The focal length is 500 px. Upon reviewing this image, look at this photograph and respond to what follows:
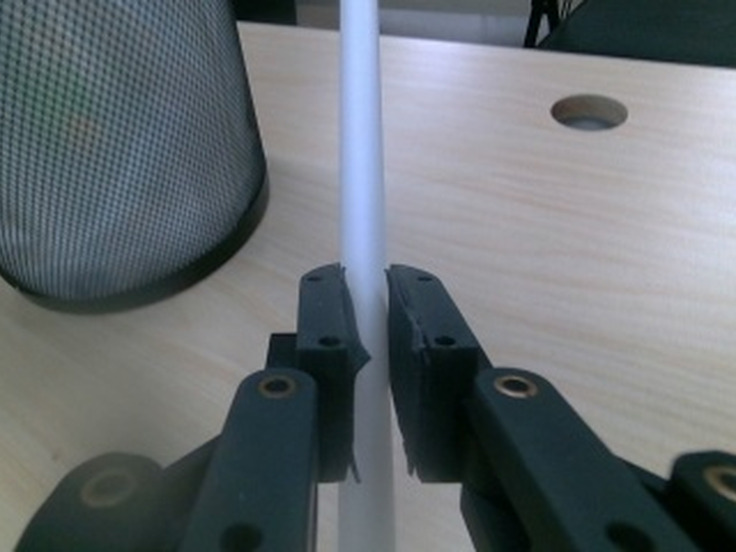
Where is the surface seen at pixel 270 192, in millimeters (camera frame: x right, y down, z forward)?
(-69, -59, 347)

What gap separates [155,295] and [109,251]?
40mm

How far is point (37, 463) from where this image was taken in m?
0.222

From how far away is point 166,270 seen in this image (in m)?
0.278

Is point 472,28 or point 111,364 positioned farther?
point 472,28

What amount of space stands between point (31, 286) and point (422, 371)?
0.918 feet

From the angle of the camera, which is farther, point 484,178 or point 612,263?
point 484,178

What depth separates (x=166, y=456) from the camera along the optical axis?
221 millimetres

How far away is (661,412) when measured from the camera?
21.9 centimetres

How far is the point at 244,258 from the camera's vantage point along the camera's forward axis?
30.4cm

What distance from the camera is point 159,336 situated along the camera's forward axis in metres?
0.268

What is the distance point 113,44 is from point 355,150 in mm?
140

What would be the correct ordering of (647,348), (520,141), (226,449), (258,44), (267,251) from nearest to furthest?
(226,449) < (647,348) < (267,251) < (520,141) < (258,44)

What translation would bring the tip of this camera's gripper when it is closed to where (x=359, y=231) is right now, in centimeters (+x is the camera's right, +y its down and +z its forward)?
(0.0, -1.7, 0.1)

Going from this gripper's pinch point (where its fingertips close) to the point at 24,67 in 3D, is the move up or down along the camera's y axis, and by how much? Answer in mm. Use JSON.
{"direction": "up", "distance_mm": 89}

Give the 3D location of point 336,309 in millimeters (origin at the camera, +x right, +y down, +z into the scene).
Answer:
(-6, 6, 88)

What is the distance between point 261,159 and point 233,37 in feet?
0.263

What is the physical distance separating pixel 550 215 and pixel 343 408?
258mm

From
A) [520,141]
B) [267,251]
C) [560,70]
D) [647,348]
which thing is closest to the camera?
[647,348]

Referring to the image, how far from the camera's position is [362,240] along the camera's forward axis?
0.112m

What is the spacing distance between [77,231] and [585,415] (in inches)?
10.03

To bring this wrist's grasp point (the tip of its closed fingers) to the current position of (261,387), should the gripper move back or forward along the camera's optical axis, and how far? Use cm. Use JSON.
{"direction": "back", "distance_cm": 4.4}

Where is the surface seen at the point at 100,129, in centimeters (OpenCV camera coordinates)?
(-12.1, -6.6, 21.4)

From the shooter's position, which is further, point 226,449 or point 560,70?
point 560,70

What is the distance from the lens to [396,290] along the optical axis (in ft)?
0.313

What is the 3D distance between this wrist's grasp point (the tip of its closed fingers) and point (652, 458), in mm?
161

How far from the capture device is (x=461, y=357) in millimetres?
77
